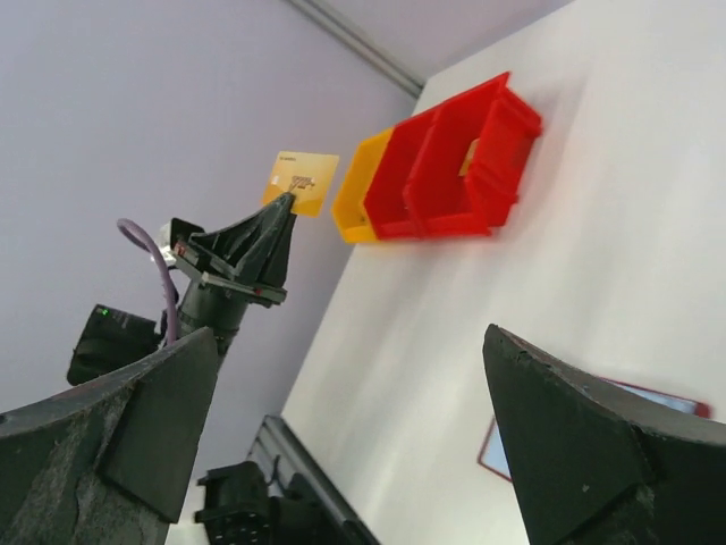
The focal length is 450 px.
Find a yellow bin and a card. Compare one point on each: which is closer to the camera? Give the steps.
Yellow bin: pixel (348, 212), depth ≈ 79.6 cm
Card: pixel (303, 175), depth ≈ 37.9 cm
Depths: 37.9 < 79.6
Answer: card
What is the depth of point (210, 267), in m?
0.395
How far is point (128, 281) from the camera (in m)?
0.726
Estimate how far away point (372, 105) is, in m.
0.906
